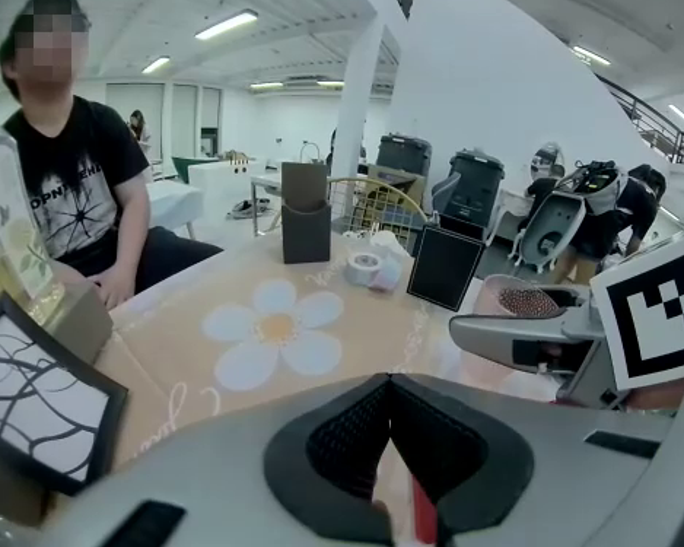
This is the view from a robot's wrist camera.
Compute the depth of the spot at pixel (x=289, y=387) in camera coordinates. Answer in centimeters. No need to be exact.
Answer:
~20 cm.
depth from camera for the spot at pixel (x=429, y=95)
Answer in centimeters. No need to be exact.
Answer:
~214 cm.
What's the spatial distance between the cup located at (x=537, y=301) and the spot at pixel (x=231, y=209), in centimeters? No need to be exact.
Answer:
~376 cm.
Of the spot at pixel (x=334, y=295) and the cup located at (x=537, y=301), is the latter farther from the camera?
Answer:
No.
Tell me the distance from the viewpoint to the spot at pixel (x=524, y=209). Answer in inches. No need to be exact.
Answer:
~78 in.
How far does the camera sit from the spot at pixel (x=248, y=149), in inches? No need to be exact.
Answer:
~187 in.
